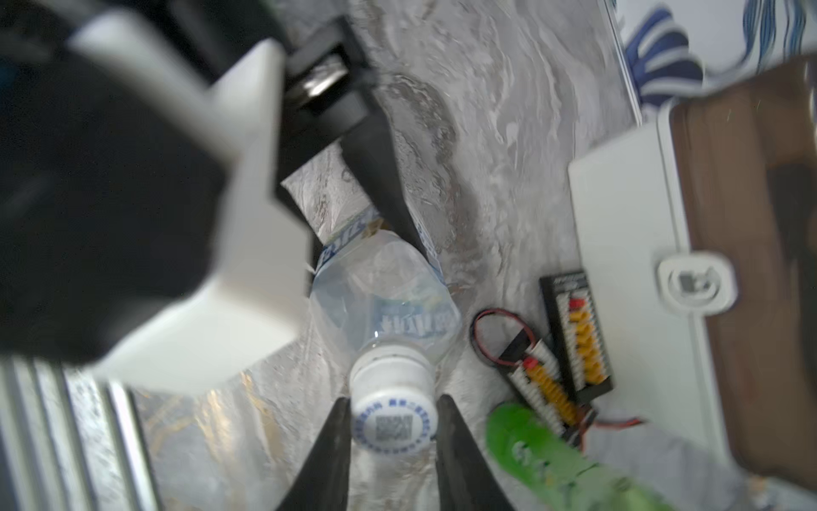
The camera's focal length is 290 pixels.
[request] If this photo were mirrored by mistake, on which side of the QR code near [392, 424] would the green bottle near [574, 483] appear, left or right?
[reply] left
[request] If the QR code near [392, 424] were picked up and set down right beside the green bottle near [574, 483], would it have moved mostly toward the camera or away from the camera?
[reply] away from the camera
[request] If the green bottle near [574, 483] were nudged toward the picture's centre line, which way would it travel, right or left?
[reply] left
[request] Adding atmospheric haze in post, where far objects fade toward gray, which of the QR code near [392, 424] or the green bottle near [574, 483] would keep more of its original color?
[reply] the QR code
